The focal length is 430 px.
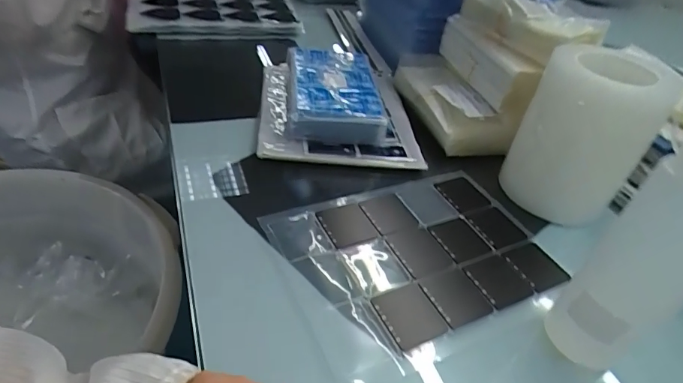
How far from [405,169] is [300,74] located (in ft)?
0.631

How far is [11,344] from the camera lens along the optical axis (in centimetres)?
32.3

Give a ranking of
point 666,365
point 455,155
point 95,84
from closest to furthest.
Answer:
point 666,365
point 455,155
point 95,84

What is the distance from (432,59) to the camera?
692 millimetres

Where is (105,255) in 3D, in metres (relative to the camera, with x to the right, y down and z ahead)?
(-0.399, 0.109, 0.725)

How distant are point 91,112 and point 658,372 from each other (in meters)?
0.940

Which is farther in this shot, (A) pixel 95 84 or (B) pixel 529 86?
(A) pixel 95 84

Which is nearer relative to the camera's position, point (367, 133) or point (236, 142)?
point (367, 133)

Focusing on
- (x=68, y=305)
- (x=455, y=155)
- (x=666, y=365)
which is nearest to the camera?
(x=666, y=365)

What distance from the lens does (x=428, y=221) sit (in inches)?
18.53

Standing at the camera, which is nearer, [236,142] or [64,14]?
[236,142]

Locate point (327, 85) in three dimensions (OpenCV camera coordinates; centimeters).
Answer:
(-1.8, -14.2, 58.2)

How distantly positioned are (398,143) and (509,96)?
0.478ft

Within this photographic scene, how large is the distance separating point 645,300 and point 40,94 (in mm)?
942

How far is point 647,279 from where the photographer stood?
30.6 centimetres

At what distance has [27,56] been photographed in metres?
0.759

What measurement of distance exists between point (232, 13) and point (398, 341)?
2.163 ft

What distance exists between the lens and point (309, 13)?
96.6 cm

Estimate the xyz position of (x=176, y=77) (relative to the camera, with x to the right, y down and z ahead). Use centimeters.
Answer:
(-34.6, -23.8, 90.4)

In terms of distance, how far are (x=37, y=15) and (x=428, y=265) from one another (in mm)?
669

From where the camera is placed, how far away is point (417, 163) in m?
0.536

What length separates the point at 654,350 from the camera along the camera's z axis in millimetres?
396

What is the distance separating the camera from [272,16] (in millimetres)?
784
